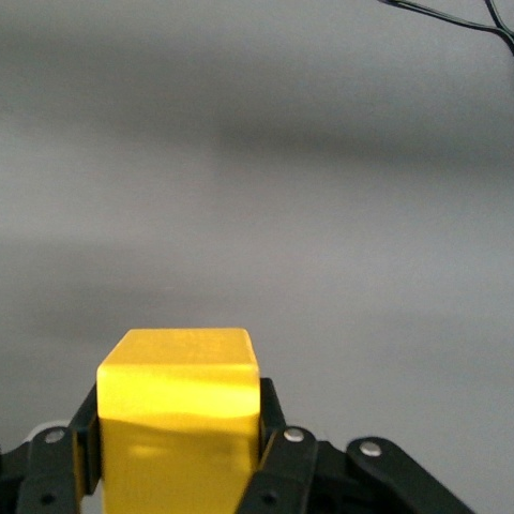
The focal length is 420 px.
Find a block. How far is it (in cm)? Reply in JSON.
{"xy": [177, 388], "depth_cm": 12.1}
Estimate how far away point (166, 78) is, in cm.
38.7
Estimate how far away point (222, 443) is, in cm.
12.1
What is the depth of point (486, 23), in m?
0.373
